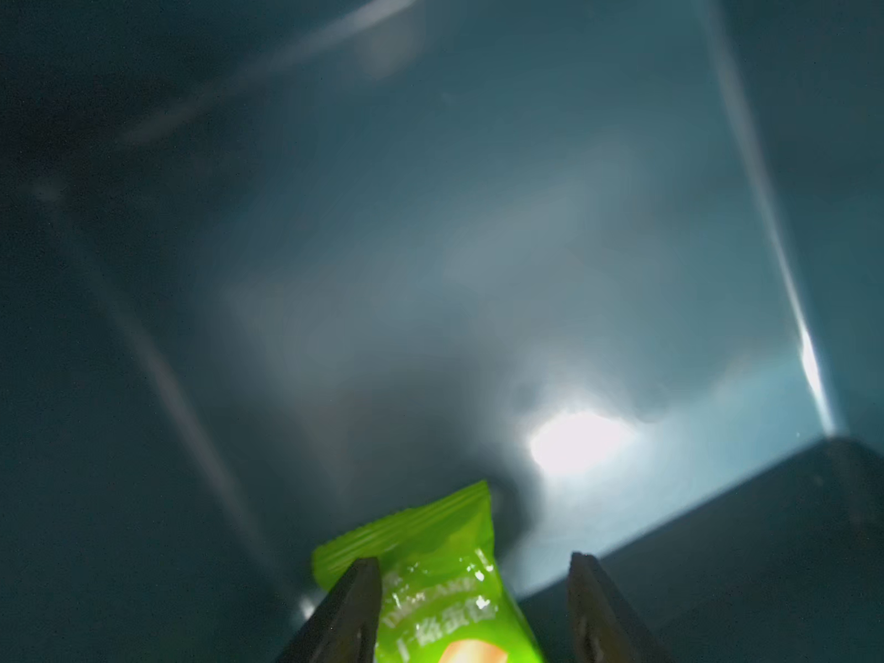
Do you know how far the fingertips are from the green packet?
1) 4 millimetres 2) 18 millimetres 3) 39 millimetres 4) 8 millimetres
3) 39 millimetres
